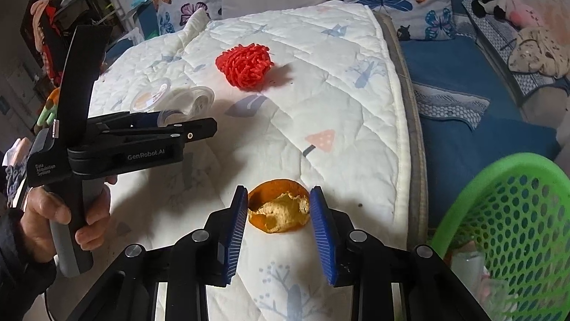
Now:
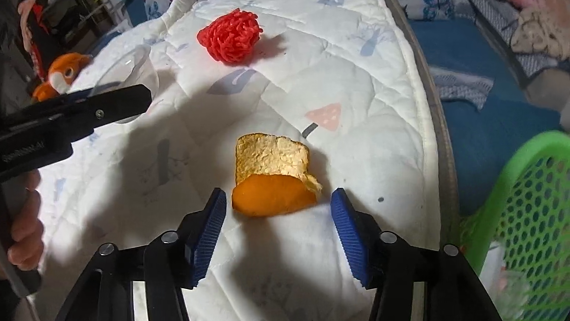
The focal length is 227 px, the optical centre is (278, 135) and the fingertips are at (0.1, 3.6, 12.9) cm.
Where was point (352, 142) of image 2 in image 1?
[341, 161]
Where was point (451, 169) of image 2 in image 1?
[423, 185]
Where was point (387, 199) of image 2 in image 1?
[364, 205]
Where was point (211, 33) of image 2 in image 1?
[230, 64]
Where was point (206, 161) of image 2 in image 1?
[225, 173]
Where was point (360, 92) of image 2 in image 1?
[351, 120]
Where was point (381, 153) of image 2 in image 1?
[363, 171]
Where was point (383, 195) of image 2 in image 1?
[362, 202]
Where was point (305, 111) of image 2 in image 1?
[306, 135]
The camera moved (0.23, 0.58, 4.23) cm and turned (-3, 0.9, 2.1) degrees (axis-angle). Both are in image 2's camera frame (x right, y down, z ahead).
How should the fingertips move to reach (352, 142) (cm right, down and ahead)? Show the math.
Same point in image 1: (341, 161)
Lens distortion: small
Without the rotation = (341, 161) rotated by (3, -0.9, -2.1) degrees = (338, 147)
Shift in x = 338 − 352 = -14 px
Pixels from centre = 338 − 278 = 60 px
Depth = (focal length × move right − pixels from centre × move ahead) / shift = (227 × 0.23 − 60 × 4.23) / (-14) = (52.21 − 253.8) / (-14) = -201.59 / (-14) = 14.4 cm
Right of the camera ≈ 4.9 cm
Down from the camera ≈ 0.5 cm
Offset = (right, down, depth) − fingertips = (4.9, 0.5, 14.4) − (0.1, 3.6, 12.9) = (4.8, -3.1, 1.5) cm
Between the fingers? no
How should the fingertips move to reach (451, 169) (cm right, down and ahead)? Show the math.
Same point in image 1: (423, 185)
Lens distortion: too large to triangulate
Estimated depth ≈ 11.8 cm
Right of the camera ≈ 11.6 cm
Down from the camera ≈ 2.3 cm
Offset = (right, down, depth) − fingertips = (11.6, 2.3, 11.8) − (0.1, 3.6, 12.9) = (11.5, -1.3, -1.1) cm
Between the fingers? no
